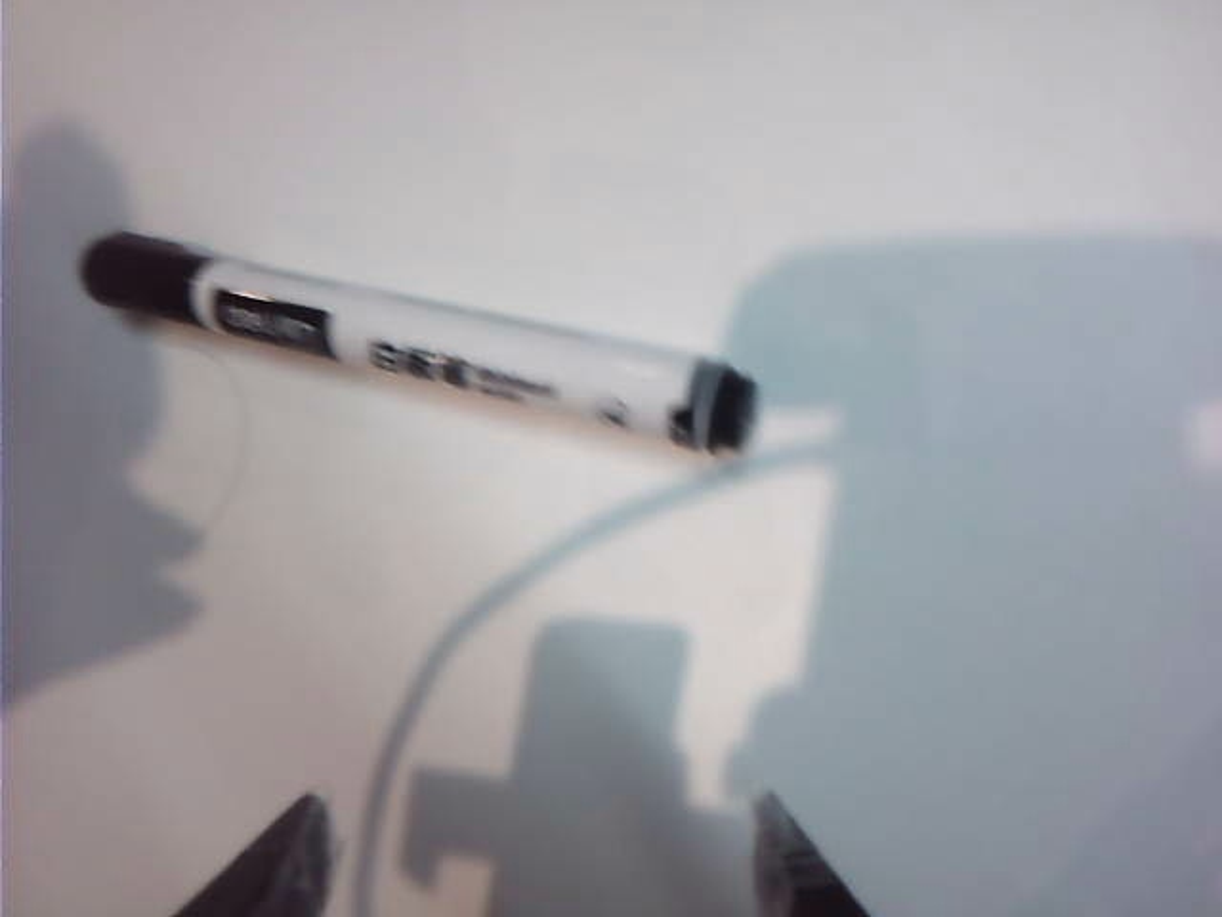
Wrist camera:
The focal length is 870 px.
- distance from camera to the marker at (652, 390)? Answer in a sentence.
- Its depth is about 14.4 centimetres.
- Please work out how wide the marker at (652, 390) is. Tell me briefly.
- 1.5 centimetres wide.
